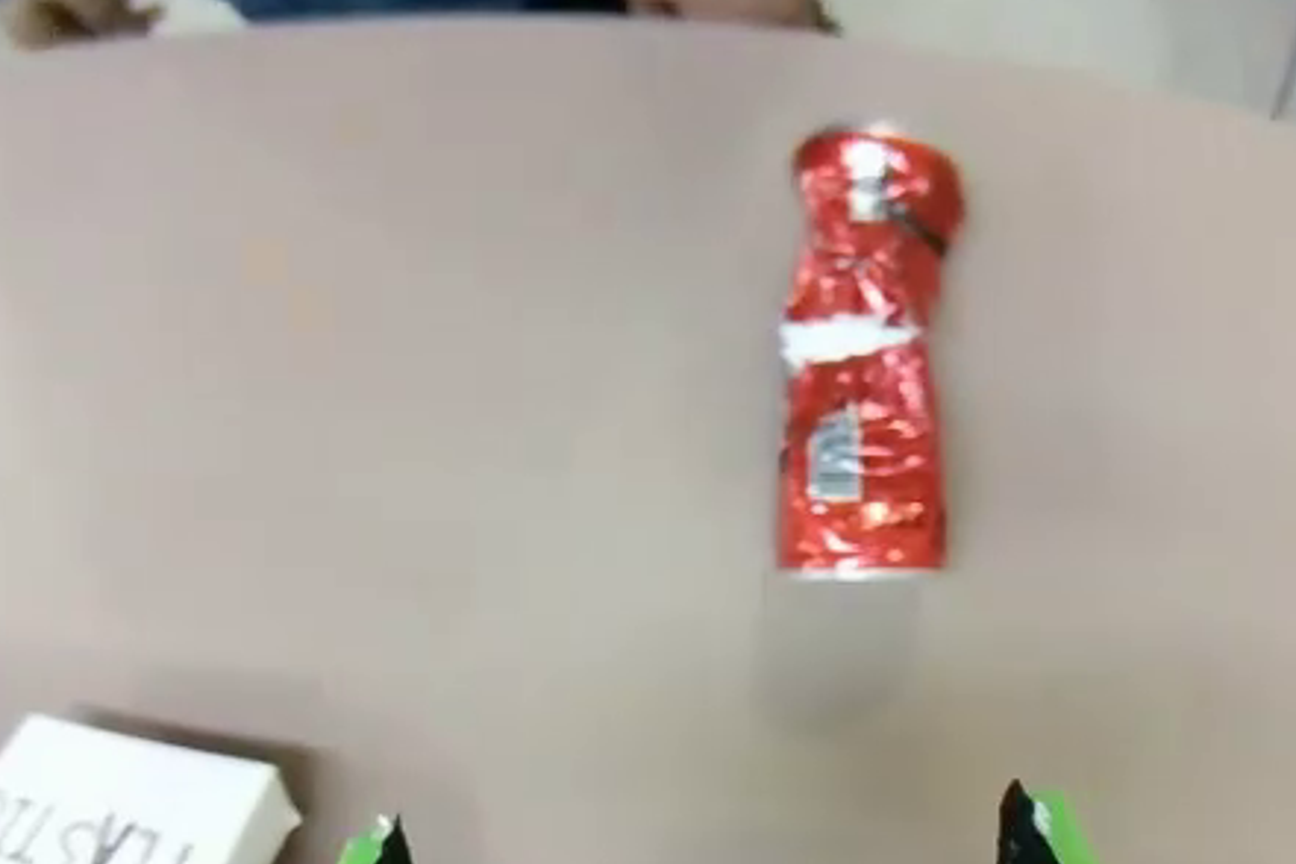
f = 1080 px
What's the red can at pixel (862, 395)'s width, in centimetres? about 4.3 cm
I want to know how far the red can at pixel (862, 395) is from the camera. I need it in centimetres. about 29.3 cm
